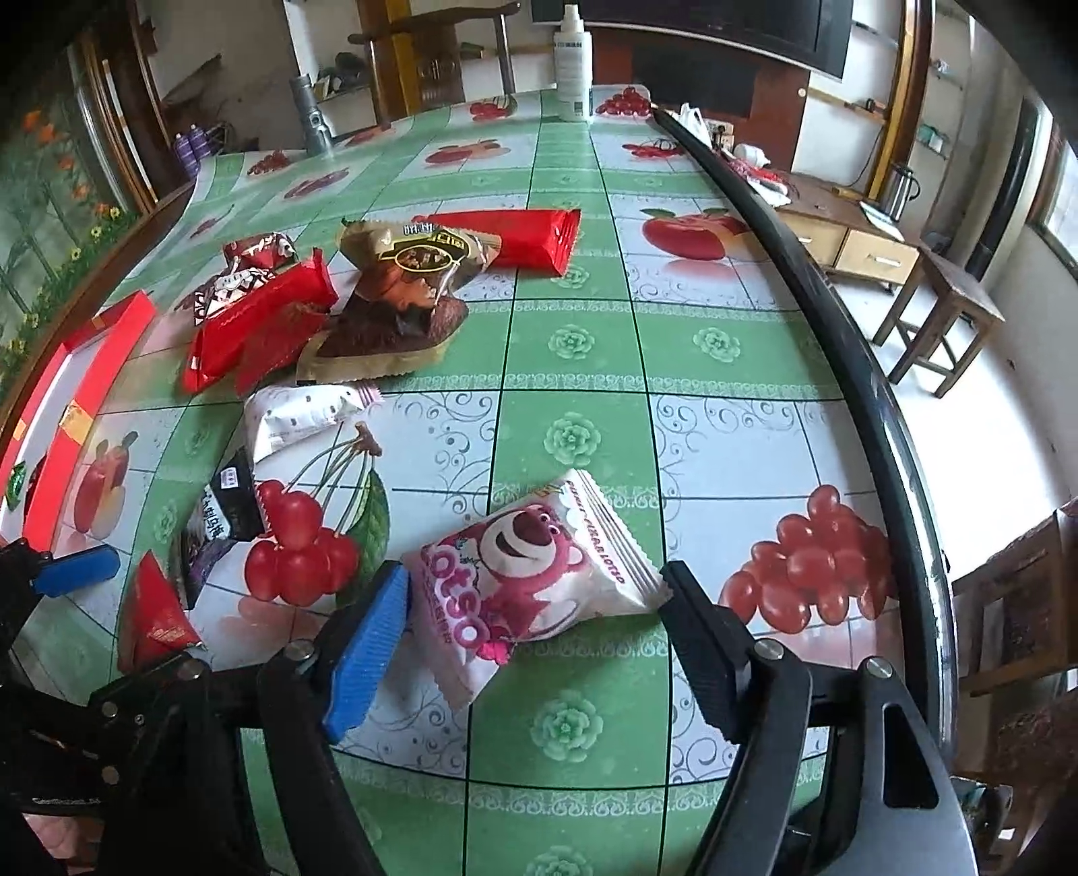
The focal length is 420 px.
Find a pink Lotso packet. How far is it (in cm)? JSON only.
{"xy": [556, 560], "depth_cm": 10.0}
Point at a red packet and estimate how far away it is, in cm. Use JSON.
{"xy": [537, 238], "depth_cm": 20.1}
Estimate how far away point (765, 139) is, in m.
1.165
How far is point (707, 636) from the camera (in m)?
0.078
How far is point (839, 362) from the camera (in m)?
0.158
